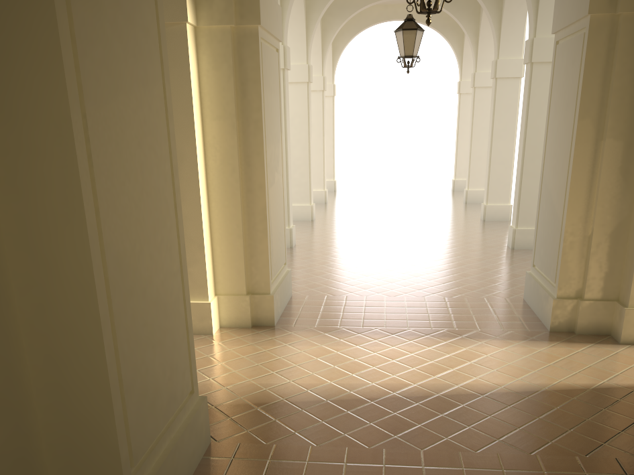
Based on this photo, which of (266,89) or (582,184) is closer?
(582,184)

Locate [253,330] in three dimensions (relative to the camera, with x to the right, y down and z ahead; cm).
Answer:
(-82, 120, 750)

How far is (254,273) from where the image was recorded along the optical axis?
761 centimetres

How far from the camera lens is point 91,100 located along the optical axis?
307 centimetres

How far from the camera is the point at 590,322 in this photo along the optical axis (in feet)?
23.3

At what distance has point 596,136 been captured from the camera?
6869 mm

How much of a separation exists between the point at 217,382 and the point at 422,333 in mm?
2722

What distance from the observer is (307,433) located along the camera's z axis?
482 centimetres

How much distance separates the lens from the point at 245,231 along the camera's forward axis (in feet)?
24.7

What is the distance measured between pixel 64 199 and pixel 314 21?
13.9 meters

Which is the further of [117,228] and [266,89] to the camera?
[266,89]

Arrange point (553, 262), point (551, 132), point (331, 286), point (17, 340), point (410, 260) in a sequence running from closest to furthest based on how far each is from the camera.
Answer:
point (17, 340), point (553, 262), point (551, 132), point (331, 286), point (410, 260)

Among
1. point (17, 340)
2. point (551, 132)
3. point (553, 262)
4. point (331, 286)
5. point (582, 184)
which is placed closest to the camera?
point (17, 340)

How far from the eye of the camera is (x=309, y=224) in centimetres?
1589

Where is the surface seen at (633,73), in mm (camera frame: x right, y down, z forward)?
(3406, -1743, 6627)

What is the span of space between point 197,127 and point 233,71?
759 mm

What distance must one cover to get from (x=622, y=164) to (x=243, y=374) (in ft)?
15.9

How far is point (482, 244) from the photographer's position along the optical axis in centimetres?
1289

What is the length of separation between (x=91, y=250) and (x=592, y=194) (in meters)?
5.93

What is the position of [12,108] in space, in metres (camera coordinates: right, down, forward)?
(-1.42, -0.59, 2.89)

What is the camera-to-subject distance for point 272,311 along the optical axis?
7.62m

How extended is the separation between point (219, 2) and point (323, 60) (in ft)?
42.8
